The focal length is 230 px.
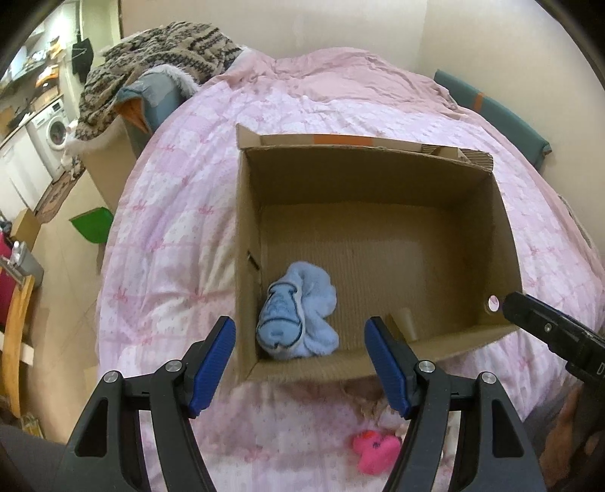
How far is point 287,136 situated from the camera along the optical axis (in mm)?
331

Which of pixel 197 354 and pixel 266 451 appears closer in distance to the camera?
pixel 197 354

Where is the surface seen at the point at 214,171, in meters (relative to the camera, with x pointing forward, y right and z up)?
(0.361, -0.147, 0.146)

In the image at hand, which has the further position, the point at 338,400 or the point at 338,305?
the point at 338,305

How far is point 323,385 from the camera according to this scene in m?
0.204

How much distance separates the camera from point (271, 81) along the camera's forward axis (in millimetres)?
744

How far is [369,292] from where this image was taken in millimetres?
249

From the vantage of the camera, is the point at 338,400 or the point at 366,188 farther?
the point at 366,188

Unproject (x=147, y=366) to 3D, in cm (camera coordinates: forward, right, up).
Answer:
(19.1, -16.4, -11.7)

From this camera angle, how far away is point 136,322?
0.772 feet

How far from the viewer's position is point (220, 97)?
1.631 ft

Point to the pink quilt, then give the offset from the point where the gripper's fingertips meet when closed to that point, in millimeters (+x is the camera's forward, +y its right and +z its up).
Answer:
(170, 211), offset (171, -191, 102)

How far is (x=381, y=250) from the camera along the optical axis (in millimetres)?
264

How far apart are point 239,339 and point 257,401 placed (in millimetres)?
98

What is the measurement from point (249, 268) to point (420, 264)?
20.4 centimetres

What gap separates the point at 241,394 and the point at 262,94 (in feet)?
2.609

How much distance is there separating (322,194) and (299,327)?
0.149 metres

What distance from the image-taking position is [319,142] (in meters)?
0.336
